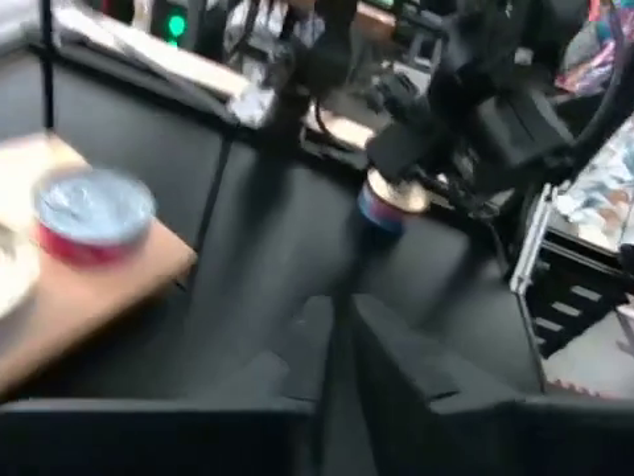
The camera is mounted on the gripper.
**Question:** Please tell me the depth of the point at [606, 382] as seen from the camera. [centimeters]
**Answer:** About 192.6 centimeters from the camera.

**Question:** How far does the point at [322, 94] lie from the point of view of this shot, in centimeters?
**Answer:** Close to 57.0 centimeters.

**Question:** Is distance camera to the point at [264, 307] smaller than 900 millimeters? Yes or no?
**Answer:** yes

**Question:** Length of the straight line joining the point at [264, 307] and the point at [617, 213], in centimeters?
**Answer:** About 297.8 centimeters apart.

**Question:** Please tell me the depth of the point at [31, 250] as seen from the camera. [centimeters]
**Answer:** It's roughly 27.0 centimeters from the lens.

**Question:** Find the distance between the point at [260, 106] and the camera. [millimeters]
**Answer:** It's 653 millimeters away.

